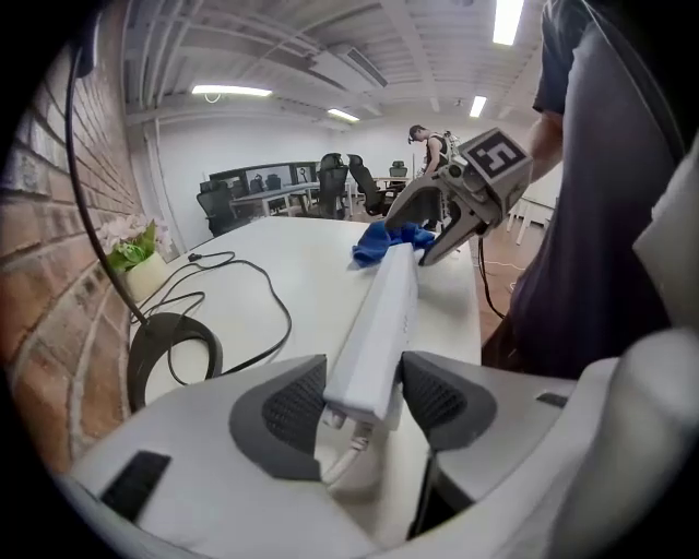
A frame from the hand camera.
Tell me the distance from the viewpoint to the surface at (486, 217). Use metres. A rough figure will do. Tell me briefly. The distance from the camera to the surface at (486, 217) is 0.17 m.
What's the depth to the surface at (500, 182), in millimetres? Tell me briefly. The camera sees the surface at (500, 182) at a depth of 133 mm.
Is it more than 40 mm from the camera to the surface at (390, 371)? yep
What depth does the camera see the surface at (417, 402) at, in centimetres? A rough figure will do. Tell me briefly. The surface at (417, 402) has a depth from the camera of 7 cm.
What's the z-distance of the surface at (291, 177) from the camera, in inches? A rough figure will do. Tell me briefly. From the lens, the surface at (291, 177) is about 149 in away.
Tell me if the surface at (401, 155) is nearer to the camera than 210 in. yep
